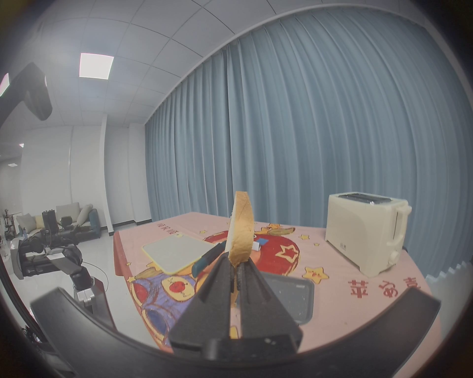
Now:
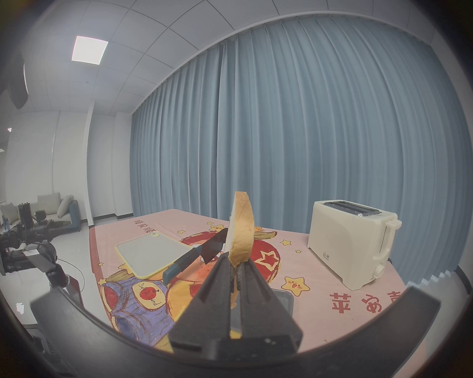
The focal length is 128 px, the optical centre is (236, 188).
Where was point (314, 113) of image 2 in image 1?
[323, 109]
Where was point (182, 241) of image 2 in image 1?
[205, 239]
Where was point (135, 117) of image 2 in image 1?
[148, 127]
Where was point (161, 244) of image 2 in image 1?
[185, 243]
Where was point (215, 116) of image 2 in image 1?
[226, 120]
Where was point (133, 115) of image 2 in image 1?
[146, 125]
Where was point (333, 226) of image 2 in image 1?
[348, 216]
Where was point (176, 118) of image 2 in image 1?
[189, 125]
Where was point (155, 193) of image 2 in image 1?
[173, 198]
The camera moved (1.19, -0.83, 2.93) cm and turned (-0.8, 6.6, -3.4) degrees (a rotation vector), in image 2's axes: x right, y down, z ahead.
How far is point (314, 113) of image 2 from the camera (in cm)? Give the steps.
Match in image 1: (323, 109)
Lens distortion: too large to triangulate
Estimated depth ≈ 70.8 cm
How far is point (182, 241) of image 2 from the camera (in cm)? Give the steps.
Match in image 1: (205, 239)
Lens distortion: too large to triangulate
Estimated depth ≈ 42.9 cm
